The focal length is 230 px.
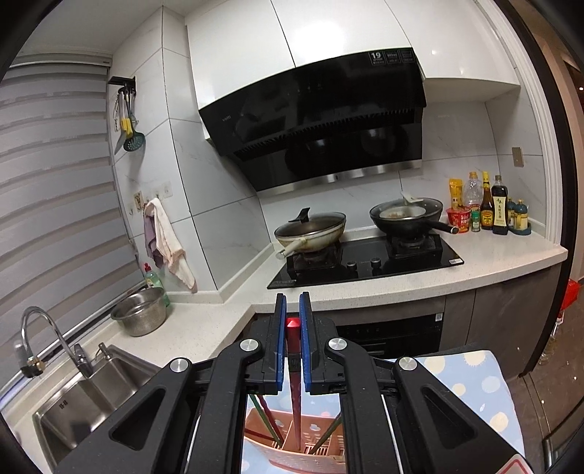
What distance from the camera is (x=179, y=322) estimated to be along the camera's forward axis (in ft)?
2.487

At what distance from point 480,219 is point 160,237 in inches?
56.49

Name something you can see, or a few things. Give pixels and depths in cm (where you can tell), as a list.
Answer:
- holder (292, 448)
- steel bowl (140, 315): 67.3 cm
- sink (91, 393)
- red chopstick (294, 379)
- white counter (204, 328): 68.9 cm

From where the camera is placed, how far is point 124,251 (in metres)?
0.881

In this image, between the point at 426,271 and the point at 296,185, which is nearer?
the point at 426,271

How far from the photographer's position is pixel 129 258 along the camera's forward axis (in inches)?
35.51

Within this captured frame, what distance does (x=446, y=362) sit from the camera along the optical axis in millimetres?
372

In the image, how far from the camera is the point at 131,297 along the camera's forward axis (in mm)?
816

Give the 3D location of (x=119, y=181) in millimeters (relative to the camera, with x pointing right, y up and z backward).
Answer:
(-853, 311, -836)

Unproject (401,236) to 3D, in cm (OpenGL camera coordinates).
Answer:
(43.5, 3.3, -83.8)

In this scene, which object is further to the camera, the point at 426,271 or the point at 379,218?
the point at 379,218

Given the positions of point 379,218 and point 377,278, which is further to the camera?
point 379,218

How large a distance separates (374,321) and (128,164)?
1201 mm

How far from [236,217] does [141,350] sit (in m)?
0.726

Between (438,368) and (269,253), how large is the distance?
1.057m

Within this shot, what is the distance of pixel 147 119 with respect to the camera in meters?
0.684

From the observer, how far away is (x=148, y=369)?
497mm

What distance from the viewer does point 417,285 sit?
0.623 meters
